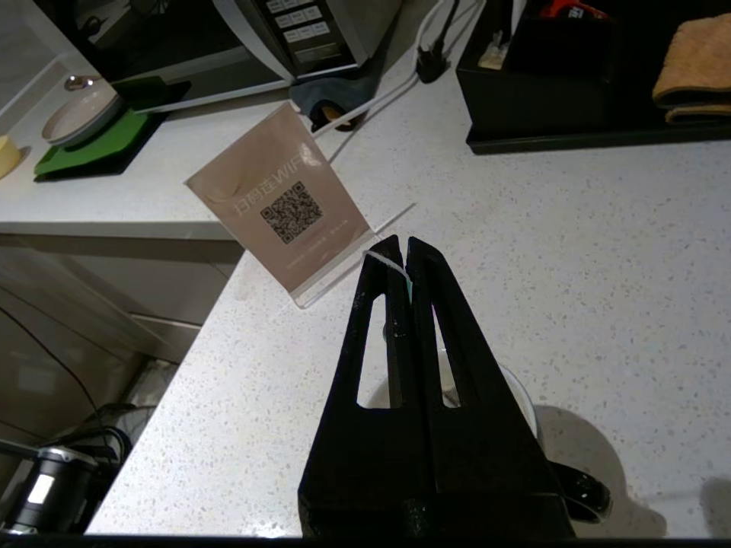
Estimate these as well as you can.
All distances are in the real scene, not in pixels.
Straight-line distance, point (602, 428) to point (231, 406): 291 mm.
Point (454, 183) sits 474 mm from the camera.
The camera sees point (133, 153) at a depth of 839 mm.
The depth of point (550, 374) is 329 mm.
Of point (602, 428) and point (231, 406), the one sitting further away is point (231, 406).
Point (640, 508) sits 267 mm from the camera.
